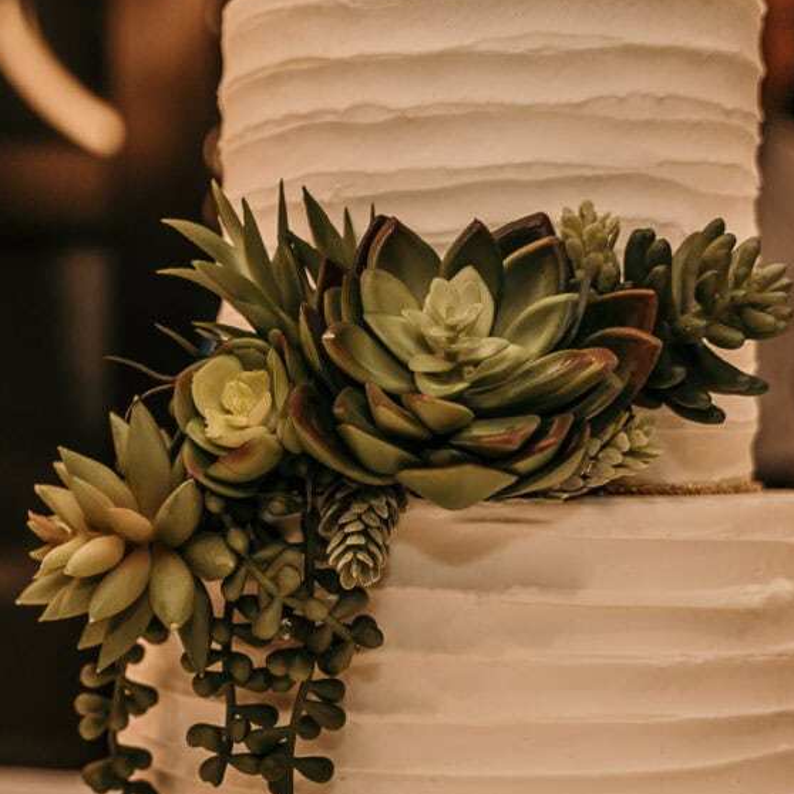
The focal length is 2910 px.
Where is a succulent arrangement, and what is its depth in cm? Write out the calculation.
Location: (340, 485)
Endpoints: (84, 776), (602, 216)
Apparent size = sqrt((602 - 84)^2 + (776 - 216)^2) = 763 px
True size: about 21.2 cm
Depth = focal length * true size / apparent size = 2910 * 21.2 / 763 = 80.9 cm
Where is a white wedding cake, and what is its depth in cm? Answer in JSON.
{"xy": [540, 629], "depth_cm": 82.5}
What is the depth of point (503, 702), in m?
0.824
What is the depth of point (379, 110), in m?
0.859
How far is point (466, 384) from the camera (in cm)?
77.5
